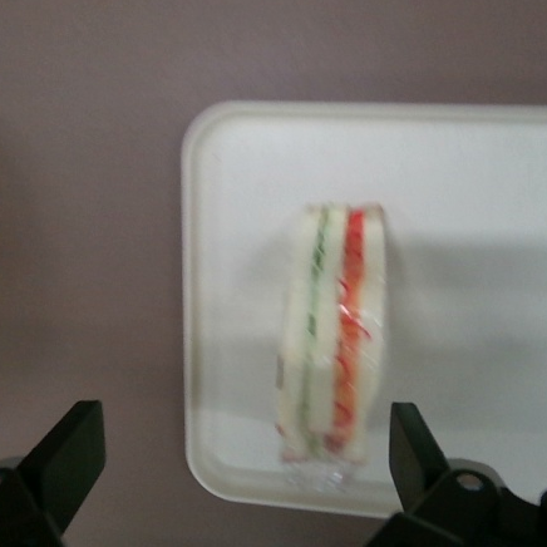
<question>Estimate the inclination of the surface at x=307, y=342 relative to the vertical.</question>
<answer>55°</answer>
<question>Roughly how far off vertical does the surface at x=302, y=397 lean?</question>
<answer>73°</answer>
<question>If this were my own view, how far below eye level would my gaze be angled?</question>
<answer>74°</answer>
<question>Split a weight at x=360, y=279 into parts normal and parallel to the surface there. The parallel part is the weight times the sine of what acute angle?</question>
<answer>47°</answer>
